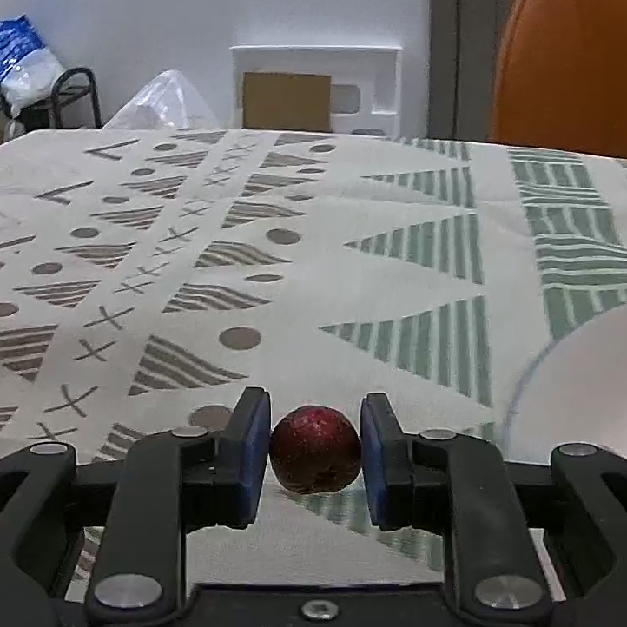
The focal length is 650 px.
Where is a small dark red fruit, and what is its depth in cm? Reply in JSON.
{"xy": [313, 445], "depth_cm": 11.7}
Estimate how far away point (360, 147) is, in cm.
47.6
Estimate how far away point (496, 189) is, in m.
0.396
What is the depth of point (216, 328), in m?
0.286
